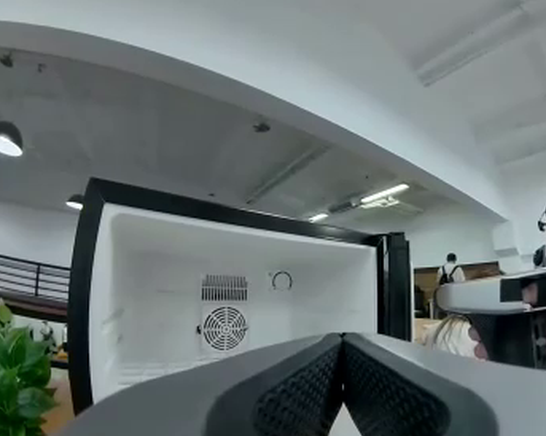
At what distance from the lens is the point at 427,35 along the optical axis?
1815mm

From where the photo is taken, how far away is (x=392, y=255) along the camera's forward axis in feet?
1.166

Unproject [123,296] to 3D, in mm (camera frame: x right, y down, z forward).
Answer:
(-241, 121, 364)

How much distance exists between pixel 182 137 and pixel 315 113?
232.7 centimetres

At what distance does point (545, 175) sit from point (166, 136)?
6088 millimetres

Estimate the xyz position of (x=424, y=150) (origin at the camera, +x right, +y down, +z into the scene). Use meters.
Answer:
(1.448, -0.683, 1.983)

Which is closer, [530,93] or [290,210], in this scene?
[530,93]

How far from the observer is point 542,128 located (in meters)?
2.098

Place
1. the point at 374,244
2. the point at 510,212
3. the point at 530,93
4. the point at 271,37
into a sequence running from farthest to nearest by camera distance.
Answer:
the point at 510,212, the point at 530,93, the point at 271,37, the point at 374,244

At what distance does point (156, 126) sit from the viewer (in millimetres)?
2978

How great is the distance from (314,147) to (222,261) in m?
3.059

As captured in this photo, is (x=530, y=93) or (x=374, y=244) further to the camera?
(x=530, y=93)

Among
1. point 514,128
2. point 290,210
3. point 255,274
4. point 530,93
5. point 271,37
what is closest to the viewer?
point 255,274

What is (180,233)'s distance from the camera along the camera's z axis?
281 mm

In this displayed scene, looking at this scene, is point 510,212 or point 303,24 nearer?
point 303,24

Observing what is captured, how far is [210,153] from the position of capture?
140.12 inches

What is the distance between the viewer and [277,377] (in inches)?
2.79

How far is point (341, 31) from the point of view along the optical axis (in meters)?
1.772

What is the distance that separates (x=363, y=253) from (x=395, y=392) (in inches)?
13.18

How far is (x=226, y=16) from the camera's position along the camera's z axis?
4.300ft

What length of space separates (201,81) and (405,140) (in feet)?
5.514

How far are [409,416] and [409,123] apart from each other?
248.8cm

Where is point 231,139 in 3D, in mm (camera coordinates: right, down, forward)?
(-570, -1031, 3180)
